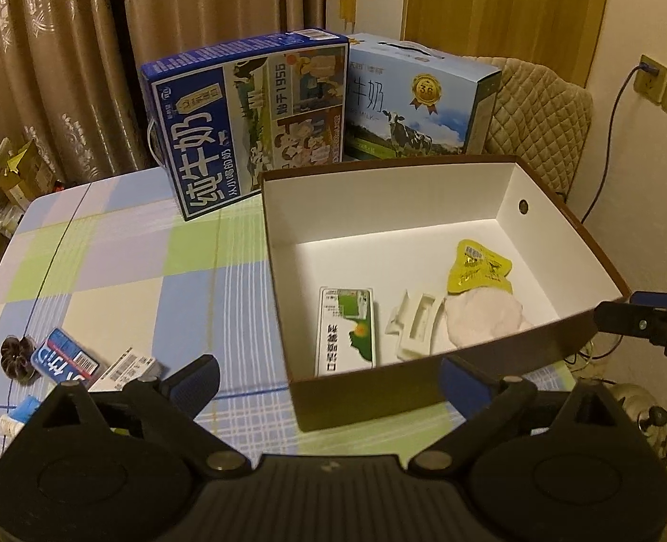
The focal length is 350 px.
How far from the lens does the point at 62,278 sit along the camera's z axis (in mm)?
407

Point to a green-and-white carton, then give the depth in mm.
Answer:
(345, 332), 337 mm

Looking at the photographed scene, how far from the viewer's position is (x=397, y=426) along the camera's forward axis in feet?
1.001

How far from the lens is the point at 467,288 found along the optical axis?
1.266 feet

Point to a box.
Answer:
(433, 389)

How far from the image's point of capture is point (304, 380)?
0.699 ft

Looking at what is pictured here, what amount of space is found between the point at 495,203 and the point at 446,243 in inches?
4.14

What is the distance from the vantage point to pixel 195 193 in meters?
0.464

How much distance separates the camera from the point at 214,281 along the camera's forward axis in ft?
1.367

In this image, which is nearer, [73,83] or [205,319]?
[205,319]

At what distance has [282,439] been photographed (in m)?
0.295

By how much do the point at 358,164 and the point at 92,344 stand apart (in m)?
0.378

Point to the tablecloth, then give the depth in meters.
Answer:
(124, 265), 0.428 meters

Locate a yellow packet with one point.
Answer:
(478, 267)

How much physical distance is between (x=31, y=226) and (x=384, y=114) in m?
0.659

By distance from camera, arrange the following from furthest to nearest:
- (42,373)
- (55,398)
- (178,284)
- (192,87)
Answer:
1. (178,284)
2. (192,87)
3. (42,373)
4. (55,398)

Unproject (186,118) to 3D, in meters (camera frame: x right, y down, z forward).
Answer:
(-0.180, -0.187, 0.382)

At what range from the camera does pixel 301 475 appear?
56mm

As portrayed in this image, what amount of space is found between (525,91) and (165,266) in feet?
2.356

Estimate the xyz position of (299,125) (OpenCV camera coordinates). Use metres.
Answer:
(-0.049, -0.211, 0.485)

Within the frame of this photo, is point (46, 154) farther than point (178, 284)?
Yes

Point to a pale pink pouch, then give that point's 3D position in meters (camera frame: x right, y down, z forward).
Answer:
(483, 314), at (0.156, 0.046, 0.345)
